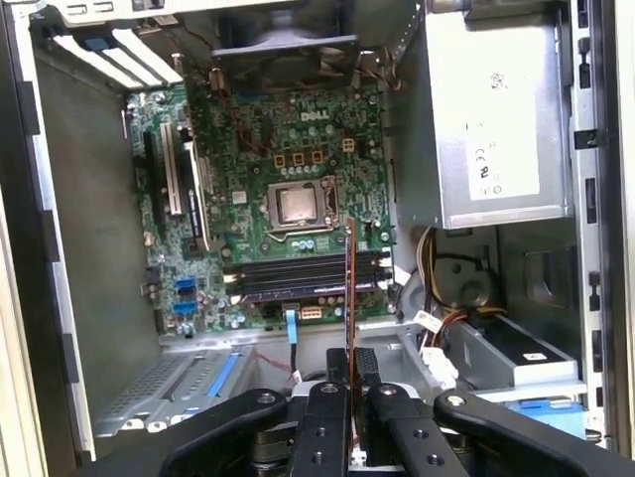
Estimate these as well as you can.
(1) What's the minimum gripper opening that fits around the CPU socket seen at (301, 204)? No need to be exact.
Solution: roughly 47 millimeters
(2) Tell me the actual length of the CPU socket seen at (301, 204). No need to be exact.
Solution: roughly 66 millimeters
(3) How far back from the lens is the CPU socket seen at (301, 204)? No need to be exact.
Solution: roughly 379 millimeters
